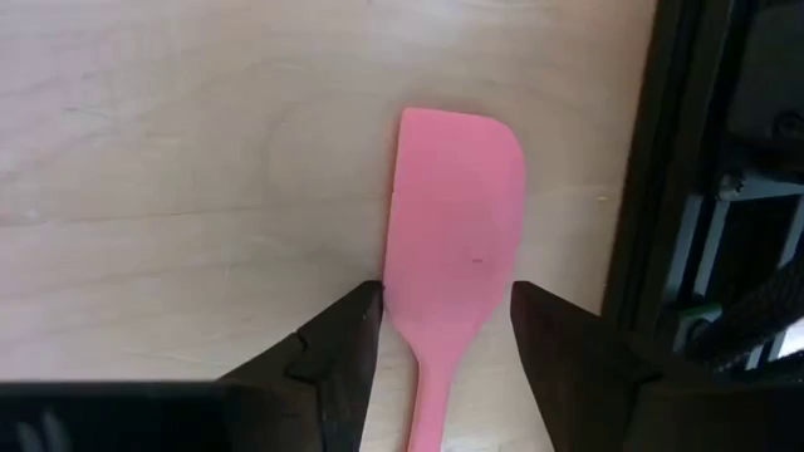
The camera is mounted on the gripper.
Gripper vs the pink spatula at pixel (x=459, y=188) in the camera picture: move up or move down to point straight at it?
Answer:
up
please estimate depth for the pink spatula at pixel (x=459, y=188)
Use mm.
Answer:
97
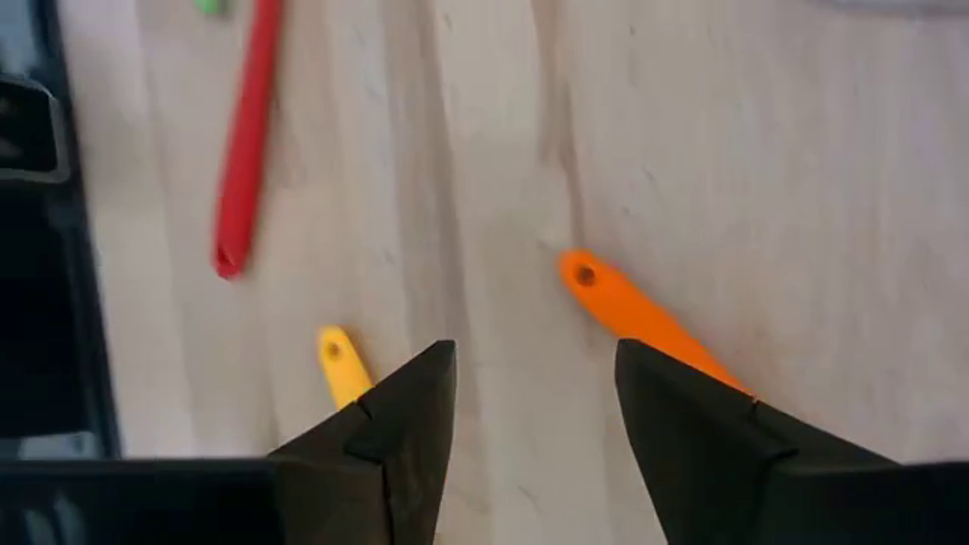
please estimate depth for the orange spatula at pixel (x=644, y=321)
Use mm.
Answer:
174
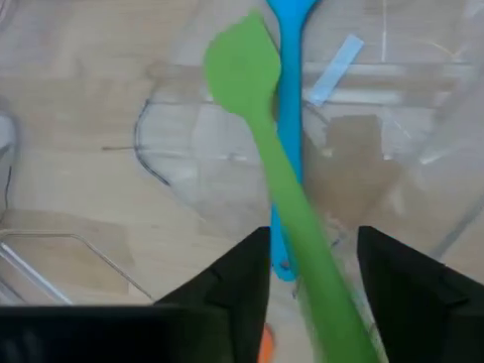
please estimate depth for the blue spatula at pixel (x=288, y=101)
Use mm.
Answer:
175
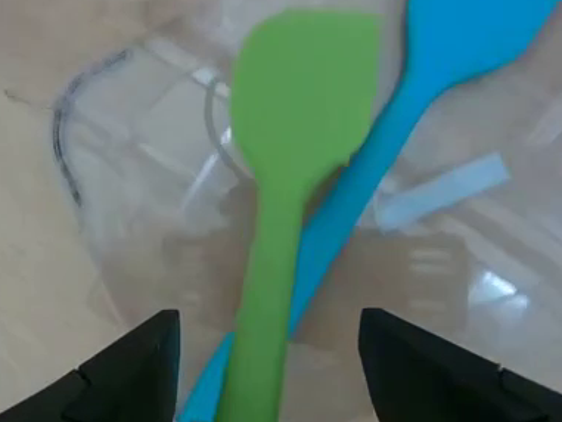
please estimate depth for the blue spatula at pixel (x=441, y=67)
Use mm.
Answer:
140
